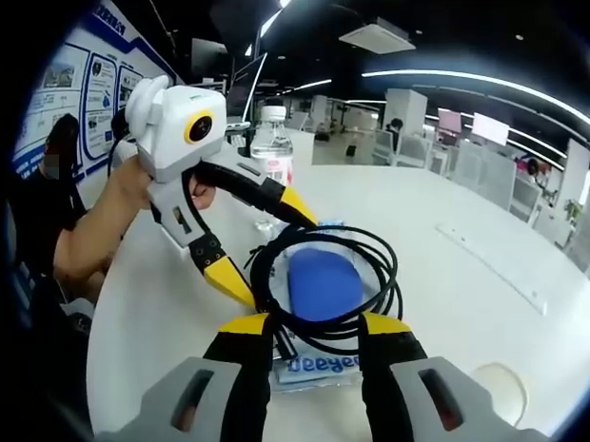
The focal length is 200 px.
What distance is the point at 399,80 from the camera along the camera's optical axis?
3531 millimetres

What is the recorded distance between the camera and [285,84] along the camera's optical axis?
15.187 feet

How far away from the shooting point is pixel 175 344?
0.438ft

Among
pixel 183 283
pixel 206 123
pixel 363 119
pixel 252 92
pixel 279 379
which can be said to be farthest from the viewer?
pixel 363 119

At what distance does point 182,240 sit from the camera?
13.6cm

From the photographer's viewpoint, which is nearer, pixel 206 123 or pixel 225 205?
pixel 206 123

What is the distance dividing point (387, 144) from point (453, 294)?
332.3 cm

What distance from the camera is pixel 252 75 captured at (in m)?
0.513

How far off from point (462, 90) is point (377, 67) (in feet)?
6.944

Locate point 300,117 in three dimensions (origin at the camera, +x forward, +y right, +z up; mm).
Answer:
(2488, 47, 1409)

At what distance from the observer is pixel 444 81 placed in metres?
2.709

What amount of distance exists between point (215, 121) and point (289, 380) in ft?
0.635

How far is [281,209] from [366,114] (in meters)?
5.344

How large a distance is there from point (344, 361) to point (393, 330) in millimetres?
64

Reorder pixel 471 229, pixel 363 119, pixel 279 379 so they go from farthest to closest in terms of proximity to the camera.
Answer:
pixel 363 119, pixel 471 229, pixel 279 379

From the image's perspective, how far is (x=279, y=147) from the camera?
243 millimetres

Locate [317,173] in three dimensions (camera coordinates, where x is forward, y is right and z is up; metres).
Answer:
(0.594, 0.066, 0.143)

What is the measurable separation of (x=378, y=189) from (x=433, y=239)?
23.8 cm

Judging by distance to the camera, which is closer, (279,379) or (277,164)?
(279,379)

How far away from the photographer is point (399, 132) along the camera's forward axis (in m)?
2.753

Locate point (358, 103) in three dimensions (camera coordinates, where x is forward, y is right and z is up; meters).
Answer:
(4.496, 1.597, 3.146)

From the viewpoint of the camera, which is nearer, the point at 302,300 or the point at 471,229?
the point at 302,300

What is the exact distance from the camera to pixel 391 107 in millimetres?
4047
